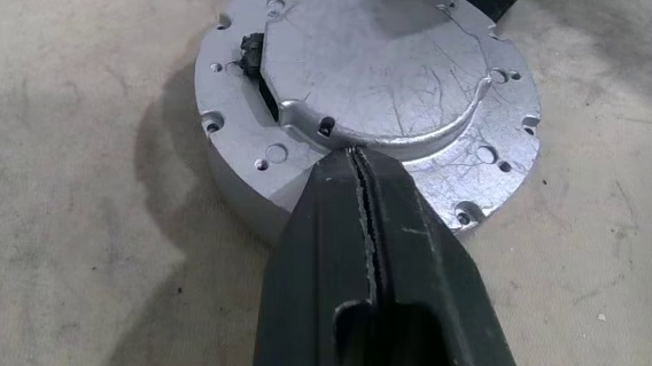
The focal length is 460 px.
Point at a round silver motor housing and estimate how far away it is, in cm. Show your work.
Pixel: (379, 62)
Opposite edges: (200, 110), (536, 92)
Apparent span = √((536 - 200)² + (110 - 92)²) = 336 px
Physical span ≈ 9.2 cm
Distance = focal length · physical span / apparent span = 460 · 9.2 / 336 = 12.6 cm
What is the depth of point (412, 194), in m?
0.07
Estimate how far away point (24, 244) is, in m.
0.12
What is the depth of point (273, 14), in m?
0.14
